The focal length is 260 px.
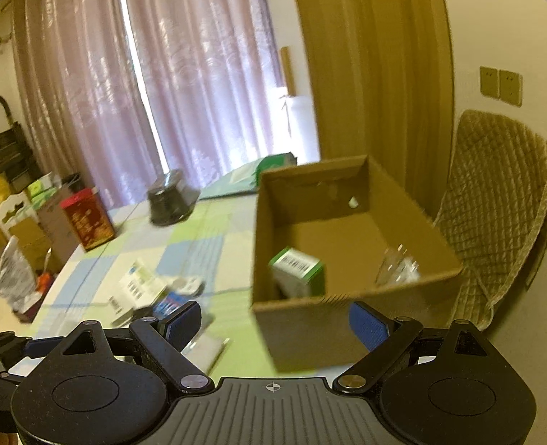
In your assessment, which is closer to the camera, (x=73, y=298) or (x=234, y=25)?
(x=73, y=298)

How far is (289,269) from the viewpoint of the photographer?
279 millimetres

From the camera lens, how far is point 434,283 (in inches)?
8.30

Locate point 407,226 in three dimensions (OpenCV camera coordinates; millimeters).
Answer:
(188, 3, 346)

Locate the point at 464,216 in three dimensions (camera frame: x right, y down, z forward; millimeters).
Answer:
(583, -30, 677)

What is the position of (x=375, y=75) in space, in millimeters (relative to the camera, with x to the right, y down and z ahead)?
(295, -431, 662)

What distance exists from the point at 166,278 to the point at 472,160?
841mm

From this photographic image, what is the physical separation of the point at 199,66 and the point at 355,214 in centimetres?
130.9

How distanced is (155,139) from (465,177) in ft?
5.18

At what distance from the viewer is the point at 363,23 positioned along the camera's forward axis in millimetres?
577

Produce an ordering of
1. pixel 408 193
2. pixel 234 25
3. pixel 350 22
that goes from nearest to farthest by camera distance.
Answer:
pixel 350 22, pixel 408 193, pixel 234 25

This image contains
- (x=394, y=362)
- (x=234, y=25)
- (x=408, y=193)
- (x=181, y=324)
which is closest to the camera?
(x=394, y=362)

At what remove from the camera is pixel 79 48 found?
1.09 m

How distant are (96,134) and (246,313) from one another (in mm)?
1656

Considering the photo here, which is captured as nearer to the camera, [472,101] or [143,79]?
[472,101]

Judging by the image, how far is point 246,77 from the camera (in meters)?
1.35

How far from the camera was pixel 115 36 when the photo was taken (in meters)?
1.10

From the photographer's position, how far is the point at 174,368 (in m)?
0.06

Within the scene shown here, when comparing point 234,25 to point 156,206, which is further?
point 234,25

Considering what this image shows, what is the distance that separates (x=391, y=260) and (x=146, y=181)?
5.402 feet

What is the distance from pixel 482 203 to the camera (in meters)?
0.59

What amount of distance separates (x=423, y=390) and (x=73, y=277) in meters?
0.74

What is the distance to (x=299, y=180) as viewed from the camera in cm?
50.7
